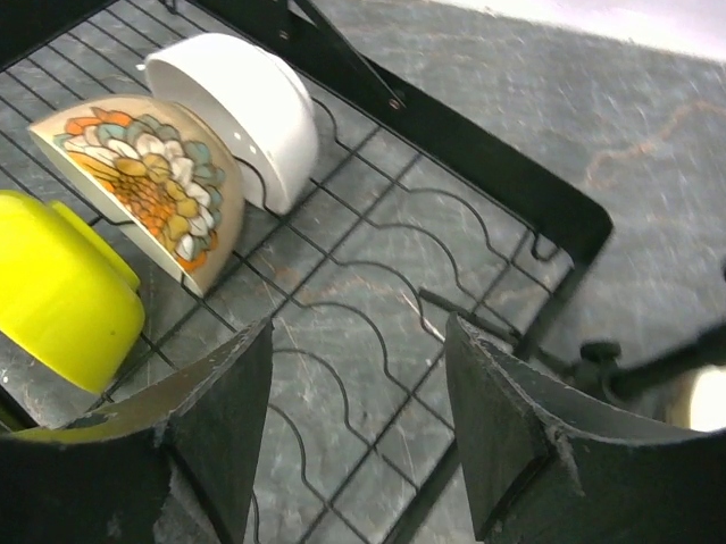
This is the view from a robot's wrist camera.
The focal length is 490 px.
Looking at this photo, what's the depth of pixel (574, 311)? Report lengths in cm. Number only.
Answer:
32.4
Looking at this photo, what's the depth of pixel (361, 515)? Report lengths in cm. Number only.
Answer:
26.5
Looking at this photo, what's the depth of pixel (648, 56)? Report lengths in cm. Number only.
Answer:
43.5
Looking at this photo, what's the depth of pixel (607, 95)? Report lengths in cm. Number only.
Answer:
41.0
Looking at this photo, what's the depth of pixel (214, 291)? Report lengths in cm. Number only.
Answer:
31.2
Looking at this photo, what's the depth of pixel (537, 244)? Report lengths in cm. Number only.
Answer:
33.7
